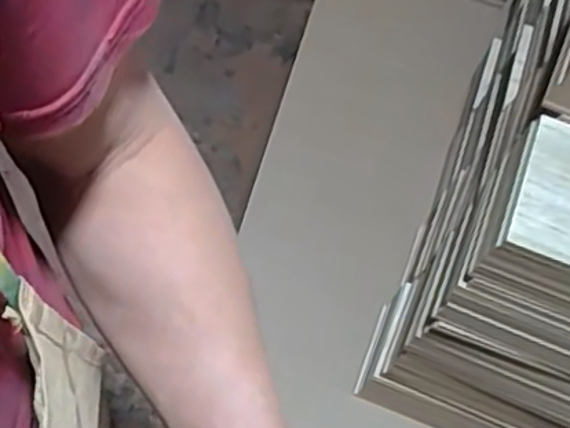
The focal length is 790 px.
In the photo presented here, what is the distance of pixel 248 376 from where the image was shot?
40.4cm

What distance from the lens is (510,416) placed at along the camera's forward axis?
2.144 feet

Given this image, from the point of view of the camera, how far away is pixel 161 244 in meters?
0.391

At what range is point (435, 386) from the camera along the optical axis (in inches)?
25.97

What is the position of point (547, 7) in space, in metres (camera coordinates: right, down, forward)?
(0.213, -0.168, 0.725)

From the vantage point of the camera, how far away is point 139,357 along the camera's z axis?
1.354 ft

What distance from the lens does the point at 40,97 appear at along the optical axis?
289 millimetres

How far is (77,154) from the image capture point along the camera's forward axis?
14.48 inches

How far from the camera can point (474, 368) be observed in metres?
0.608

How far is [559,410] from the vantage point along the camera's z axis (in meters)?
0.615

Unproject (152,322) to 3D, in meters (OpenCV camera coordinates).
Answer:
(-0.069, 0.056, 0.401)

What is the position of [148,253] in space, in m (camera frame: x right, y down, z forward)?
(-0.069, 0.020, 0.390)
